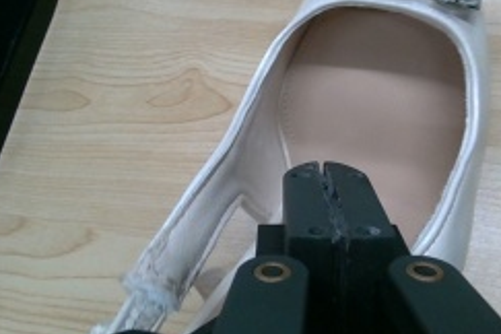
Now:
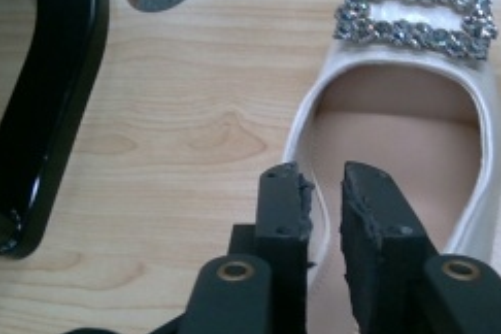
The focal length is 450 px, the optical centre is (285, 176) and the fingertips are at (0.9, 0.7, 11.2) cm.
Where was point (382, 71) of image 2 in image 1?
[363, 15]
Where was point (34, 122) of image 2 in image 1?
out of view
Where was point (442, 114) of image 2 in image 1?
[425, 70]
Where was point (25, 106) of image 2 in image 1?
out of view
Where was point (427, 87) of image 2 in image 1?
[411, 37]
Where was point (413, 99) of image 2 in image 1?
[393, 56]
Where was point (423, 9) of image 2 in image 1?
out of view
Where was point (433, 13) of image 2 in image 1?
out of view
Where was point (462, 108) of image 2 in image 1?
[448, 63]
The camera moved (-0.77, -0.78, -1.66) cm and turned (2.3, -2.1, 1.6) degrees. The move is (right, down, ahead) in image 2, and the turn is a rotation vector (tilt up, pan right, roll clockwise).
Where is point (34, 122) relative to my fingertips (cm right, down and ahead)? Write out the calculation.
Match in image 1: out of view, so can't triangulate
Estimated depth ≈ 22.8 cm
Right of the camera ≈ -12.9 cm
Down from the camera ≈ -2.8 cm
Offset = (right, down, depth) − fingertips = (-12.9, -2.8, 22.8) − (0.9, 0.7, 11.2) = (-13.8, -3.5, 11.6) cm
Between the fingers? no
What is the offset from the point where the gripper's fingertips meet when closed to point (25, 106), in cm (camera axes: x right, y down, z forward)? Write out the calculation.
Match in image 1: out of view, so can't triangulate
Estimated depth ≈ 23.3 cm
Right of the camera ≈ -13.6 cm
Down from the camera ≈ -3.7 cm
Offset = (right, down, depth) − fingertips = (-13.6, -3.7, 23.3) − (0.9, 0.7, 11.2) = (-14.5, -4.4, 12.1) cm
Between the fingers? no
